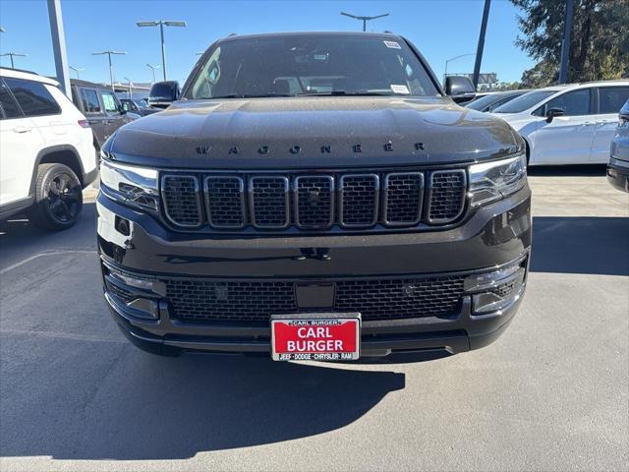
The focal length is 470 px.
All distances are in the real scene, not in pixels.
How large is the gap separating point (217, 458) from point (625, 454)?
1.84 metres

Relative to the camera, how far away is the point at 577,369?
2.80m

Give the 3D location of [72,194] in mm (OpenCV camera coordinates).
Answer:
(-3106, -535, 6082)

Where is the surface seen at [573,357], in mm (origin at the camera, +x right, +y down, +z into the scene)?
(1602, 751, 2936)

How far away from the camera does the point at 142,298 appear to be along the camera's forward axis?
81.5 inches

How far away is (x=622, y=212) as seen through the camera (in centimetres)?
659

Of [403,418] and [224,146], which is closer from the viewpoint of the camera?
[224,146]

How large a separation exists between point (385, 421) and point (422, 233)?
1.04 m

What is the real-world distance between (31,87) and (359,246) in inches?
211

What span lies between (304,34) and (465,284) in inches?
99.8

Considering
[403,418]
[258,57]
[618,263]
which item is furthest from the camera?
[618,263]

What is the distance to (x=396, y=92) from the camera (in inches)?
125

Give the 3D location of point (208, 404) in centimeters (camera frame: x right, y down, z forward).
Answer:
(-56, 90, 254)

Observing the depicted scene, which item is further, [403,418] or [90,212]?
[90,212]

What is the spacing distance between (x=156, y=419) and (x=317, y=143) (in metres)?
1.61

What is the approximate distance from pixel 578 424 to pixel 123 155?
250cm

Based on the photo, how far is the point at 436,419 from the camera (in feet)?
7.88

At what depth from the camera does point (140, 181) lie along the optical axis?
6.63ft

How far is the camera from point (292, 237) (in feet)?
6.38

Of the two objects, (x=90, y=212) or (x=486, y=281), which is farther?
(x=90, y=212)

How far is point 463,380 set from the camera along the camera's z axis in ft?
8.93

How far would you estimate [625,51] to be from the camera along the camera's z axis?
1992 cm

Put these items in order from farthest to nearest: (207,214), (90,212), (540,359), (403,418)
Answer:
(90,212) → (540,359) → (403,418) → (207,214)
